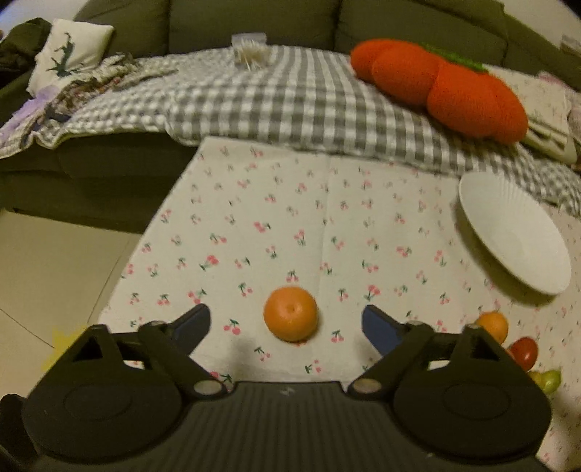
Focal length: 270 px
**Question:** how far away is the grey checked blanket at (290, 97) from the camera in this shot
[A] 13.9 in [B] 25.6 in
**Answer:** A

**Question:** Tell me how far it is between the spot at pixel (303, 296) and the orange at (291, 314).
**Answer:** 0.6 in

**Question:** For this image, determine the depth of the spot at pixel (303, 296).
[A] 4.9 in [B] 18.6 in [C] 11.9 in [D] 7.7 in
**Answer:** D

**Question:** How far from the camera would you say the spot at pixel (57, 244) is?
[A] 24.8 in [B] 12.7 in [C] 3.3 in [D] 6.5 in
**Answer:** A

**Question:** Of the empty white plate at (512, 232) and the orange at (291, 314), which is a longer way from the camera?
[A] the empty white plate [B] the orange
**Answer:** A

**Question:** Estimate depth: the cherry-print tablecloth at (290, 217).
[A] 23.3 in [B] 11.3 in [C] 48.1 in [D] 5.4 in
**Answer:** B

